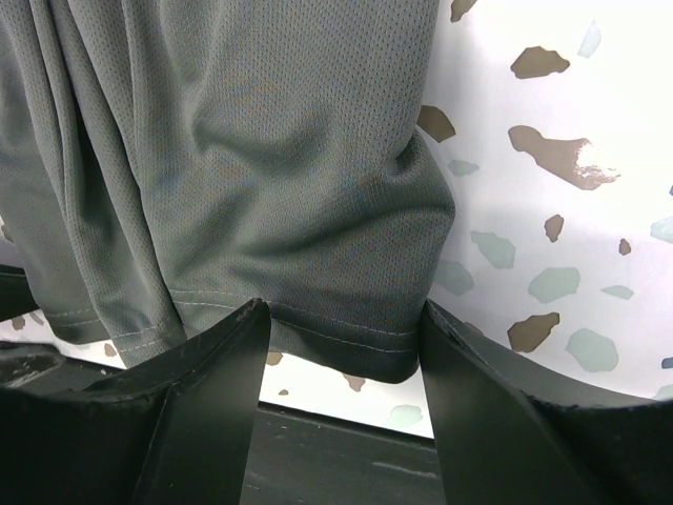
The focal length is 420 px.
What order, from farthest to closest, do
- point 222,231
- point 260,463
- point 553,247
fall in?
point 260,463
point 222,231
point 553,247

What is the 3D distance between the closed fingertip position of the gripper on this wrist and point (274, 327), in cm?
2.7

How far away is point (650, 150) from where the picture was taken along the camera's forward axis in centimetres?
10.6

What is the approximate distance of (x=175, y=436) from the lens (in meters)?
0.07

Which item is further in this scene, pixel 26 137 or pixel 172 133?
pixel 26 137

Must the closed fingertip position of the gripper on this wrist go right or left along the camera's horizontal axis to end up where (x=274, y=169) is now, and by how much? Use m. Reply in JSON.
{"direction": "left", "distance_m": 0.021}

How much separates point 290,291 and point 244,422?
4.8 centimetres

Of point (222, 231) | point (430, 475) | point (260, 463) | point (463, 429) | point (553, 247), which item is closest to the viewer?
point (463, 429)

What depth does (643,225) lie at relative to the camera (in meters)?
0.12

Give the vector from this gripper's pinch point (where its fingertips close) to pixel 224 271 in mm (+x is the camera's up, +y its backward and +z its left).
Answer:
(13, -8, 44)

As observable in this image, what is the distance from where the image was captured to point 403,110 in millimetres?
108

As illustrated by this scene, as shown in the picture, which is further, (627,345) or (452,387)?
(627,345)

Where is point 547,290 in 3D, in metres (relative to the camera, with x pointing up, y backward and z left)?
(-0.010, -0.132, -0.065)

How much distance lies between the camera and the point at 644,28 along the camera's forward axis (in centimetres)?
9.6

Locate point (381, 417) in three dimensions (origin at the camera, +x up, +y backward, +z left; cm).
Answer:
(-7.0, -18.4, -1.6)

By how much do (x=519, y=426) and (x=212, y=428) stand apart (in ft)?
0.20

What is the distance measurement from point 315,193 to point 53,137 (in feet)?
0.33

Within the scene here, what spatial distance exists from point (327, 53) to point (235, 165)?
0.163 ft

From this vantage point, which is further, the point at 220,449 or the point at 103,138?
the point at 103,138

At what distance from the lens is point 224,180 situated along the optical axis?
0.14 m

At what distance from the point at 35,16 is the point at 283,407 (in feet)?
0.59

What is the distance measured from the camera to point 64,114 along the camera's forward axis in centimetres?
14.2

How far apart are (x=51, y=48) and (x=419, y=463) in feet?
0.70

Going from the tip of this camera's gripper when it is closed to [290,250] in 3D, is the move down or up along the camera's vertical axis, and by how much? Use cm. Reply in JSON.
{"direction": "up", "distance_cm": 2.1}

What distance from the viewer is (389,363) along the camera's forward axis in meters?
0.14

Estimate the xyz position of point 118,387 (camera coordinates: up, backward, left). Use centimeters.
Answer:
(-2.2, -7.1, 3.9)

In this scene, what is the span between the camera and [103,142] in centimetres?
14.5
